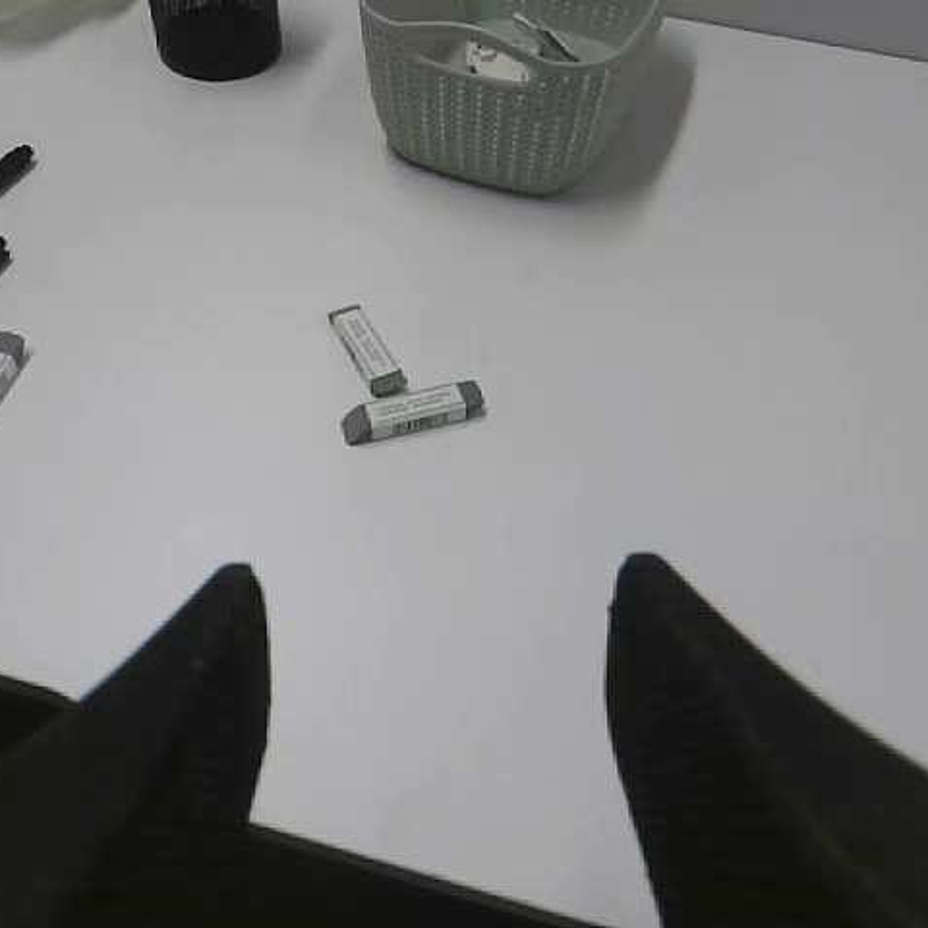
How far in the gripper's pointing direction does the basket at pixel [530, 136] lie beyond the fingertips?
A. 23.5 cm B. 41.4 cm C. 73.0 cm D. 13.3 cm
B
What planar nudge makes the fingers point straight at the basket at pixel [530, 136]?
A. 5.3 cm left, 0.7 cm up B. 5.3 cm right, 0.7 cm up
B
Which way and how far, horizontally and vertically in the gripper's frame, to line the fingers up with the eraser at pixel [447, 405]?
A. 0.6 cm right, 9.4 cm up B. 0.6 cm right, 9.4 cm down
B
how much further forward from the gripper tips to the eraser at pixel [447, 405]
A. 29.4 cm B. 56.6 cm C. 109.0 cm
A
